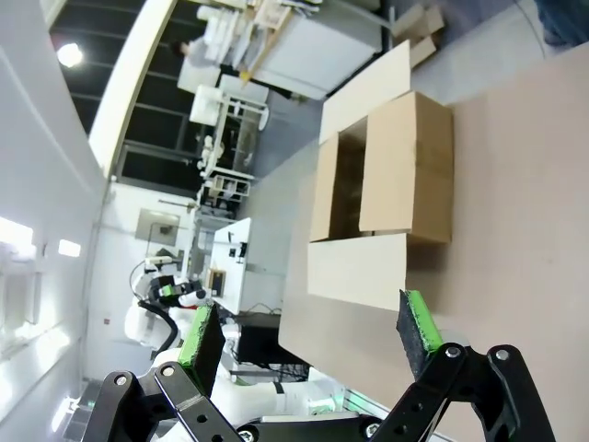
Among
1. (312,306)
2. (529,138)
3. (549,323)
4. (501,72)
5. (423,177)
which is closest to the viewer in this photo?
(549,323)

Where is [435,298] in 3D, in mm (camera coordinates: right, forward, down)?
(246, 541, 124)

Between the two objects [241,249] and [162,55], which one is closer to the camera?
[241,249]

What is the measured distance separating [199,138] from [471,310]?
5.41 meters

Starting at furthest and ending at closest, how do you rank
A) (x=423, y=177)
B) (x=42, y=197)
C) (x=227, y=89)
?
1. (x=227, y=89)
2. (x=42, y=197)
3. (x=423, y=177)

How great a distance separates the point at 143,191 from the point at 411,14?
449.3 cm

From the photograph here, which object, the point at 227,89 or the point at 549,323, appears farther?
the point at 227,89

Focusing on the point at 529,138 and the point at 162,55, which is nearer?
the point at 529,138

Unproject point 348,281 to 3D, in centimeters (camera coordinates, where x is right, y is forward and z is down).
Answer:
(10.1, 62.3, 10.2)

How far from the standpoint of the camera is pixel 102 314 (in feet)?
14.58

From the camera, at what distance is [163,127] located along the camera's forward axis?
506.1cm

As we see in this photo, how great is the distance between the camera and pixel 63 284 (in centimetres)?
311.2

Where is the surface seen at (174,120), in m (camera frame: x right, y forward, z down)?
(-1.986, 5.119, -1.772)

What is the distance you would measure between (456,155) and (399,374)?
41.9cm

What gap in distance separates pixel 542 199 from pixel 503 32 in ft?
5.05

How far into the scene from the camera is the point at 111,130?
4402 mm

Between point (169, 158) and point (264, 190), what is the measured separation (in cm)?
185.7

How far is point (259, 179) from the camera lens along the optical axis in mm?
4787

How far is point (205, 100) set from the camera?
4.66 m

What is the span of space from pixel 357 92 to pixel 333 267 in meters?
0.38

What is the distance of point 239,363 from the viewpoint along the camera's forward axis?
1.92 metres

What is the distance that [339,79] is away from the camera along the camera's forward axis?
9.222 ft

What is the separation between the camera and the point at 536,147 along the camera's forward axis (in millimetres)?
391
